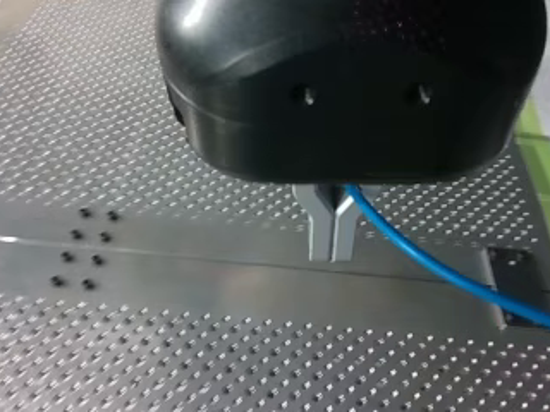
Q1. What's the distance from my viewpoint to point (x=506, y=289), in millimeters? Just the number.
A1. 546

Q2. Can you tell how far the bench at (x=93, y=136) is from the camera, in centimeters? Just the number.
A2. 66.4

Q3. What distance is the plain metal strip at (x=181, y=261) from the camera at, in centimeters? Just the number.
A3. 54.7

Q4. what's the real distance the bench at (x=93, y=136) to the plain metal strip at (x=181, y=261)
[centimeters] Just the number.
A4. 22.6

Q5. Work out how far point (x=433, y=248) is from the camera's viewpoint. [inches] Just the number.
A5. 22.8

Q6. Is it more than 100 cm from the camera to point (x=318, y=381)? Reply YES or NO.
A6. NO

